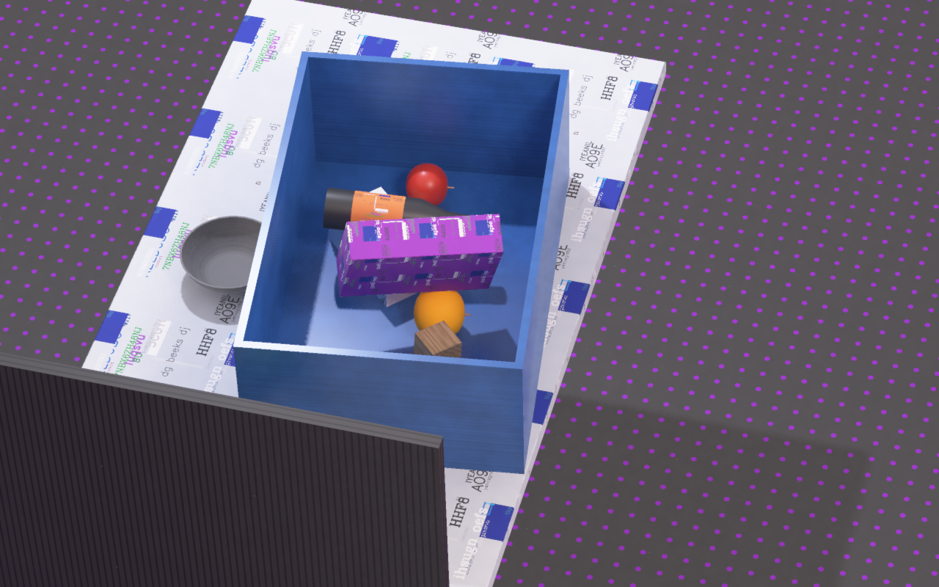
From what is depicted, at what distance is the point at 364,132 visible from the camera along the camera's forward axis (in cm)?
540.2

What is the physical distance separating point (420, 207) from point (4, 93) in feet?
5.379

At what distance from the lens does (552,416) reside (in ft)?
19.836

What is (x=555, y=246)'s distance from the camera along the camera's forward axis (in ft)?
17.294

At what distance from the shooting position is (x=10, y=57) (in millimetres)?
6693

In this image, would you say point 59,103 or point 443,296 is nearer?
point 443,296

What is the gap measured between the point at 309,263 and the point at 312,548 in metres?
0.850

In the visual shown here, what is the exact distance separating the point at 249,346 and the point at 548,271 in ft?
1.666

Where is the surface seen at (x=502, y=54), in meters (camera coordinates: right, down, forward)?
(0.051, -0.376, 5.620)

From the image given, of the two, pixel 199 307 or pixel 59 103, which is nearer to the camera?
pixel 199 307

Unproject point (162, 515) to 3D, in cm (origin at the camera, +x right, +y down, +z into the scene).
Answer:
(-39.4, 28.5, 458.1)

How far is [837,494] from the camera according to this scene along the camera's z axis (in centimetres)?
591.3

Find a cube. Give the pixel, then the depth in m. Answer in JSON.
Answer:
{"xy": [437, 341], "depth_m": 5.045}

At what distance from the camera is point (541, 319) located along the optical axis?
5.108m

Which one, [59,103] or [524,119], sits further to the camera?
[59,103]

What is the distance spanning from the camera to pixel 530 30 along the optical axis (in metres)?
6.712

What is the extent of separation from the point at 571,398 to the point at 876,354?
1.747 ft

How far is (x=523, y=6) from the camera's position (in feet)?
22.177
